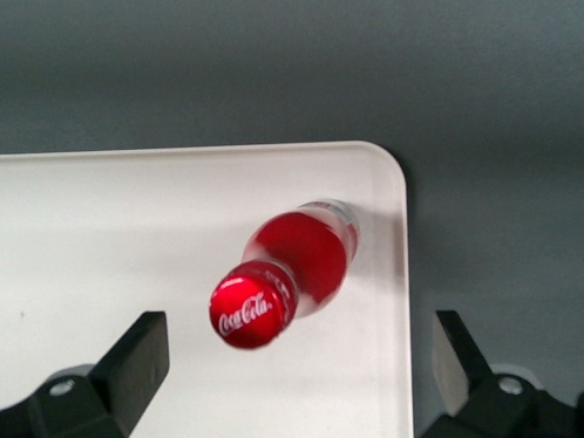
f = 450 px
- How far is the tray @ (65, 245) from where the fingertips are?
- About 283 mm from the tray @ (65, 245).
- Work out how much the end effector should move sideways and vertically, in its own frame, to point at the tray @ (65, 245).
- It's 198 mm to the left and 37 mm down in the gripper's frame.
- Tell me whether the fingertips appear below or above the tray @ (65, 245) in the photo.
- The fingertips appear below the tray @ (65, 245) in the photo.
